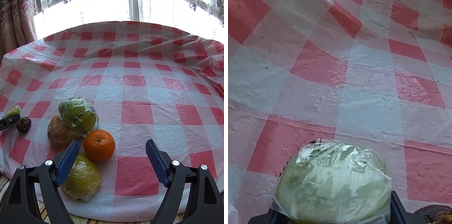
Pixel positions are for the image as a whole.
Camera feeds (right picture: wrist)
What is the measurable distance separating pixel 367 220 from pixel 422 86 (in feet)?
0.65

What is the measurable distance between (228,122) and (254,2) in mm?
128

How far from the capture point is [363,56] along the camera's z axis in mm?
274

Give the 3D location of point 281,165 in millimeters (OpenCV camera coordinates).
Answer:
(-41, 37, 142)

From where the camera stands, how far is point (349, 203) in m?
0.09

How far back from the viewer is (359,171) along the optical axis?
0.10m

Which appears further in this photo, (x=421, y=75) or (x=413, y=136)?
(x=421, y=75)

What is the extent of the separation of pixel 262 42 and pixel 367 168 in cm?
16.6

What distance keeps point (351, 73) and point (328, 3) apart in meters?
0.11

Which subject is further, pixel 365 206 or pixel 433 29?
pixel 433 29

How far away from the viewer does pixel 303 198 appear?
9.0cm

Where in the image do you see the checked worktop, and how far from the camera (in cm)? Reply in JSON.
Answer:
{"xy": [373, 89], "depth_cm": 22.3}

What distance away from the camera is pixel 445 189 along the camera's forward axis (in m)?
0.14

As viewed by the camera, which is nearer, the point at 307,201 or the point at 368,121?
the point at 307,201

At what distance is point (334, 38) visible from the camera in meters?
0.27

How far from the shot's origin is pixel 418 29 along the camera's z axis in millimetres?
374

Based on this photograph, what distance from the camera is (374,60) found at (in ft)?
0.89

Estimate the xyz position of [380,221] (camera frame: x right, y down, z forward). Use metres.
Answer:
(0.018, 0.048, 0.085)
